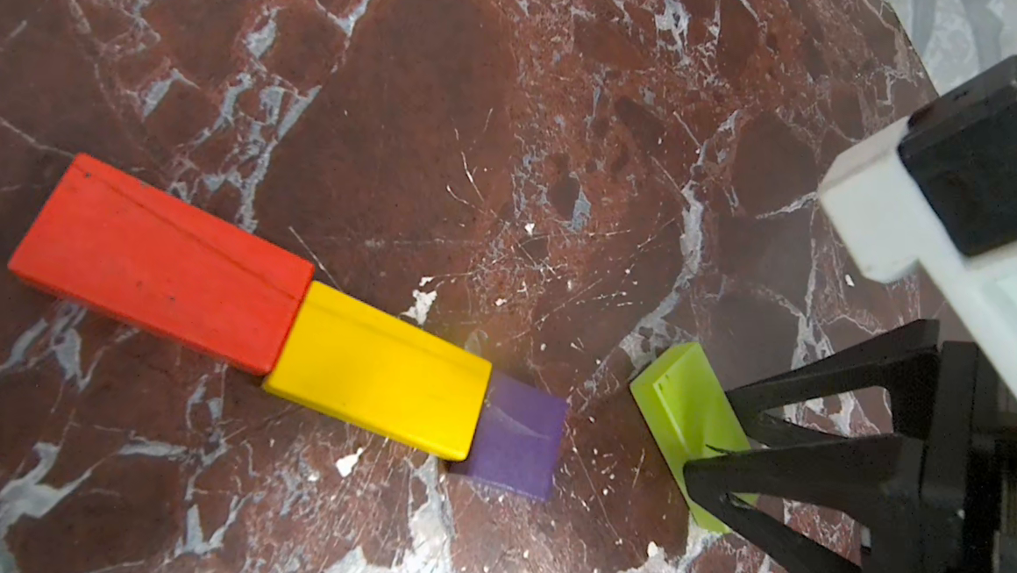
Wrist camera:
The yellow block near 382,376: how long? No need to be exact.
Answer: It's about 59 mm long.
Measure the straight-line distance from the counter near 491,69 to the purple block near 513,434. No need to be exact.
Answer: My estimate is 127 mm.
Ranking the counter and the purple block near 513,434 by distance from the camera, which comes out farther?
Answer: The counter, by depth.
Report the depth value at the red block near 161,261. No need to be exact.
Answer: 144 mm or so.
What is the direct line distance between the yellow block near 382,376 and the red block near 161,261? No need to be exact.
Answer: It's about 62 mm.
